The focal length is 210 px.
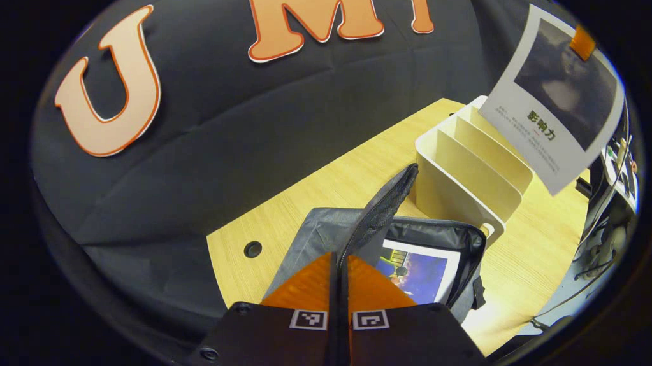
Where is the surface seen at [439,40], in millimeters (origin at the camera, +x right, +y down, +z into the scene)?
(418, -596, 484)

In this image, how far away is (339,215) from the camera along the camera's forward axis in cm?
46.1

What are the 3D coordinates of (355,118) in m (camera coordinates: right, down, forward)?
(0.087, -0.217, 0.573)

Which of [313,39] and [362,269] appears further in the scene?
[313,39]

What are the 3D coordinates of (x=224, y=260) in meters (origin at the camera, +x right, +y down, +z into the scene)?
(-0.287, 0.252, 0.487)

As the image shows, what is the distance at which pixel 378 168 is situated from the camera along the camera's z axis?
0.58 meters

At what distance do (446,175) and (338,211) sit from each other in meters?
0.26

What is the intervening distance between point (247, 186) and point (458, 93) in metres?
1.04

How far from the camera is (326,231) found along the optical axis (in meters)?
0.44

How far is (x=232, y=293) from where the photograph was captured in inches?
15.96

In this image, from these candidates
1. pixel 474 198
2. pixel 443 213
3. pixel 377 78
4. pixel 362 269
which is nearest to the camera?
pixel 362 269

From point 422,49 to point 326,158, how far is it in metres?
0.55

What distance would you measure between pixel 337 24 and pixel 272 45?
6.78 inches

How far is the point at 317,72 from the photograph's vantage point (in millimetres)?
409

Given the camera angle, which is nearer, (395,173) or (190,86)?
(190,86)

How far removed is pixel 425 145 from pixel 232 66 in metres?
0.42

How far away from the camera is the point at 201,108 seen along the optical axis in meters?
0.32

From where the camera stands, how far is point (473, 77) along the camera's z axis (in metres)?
0.72

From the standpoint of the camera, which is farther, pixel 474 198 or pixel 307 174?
pixel 307 174

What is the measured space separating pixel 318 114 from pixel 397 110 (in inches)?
12.80

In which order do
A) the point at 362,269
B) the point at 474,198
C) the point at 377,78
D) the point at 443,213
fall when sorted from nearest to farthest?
the point at 362,269
the point at 474,198
the point at 443,213
the point at 377,78

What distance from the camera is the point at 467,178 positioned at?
0.35m

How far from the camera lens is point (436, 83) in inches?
25.46
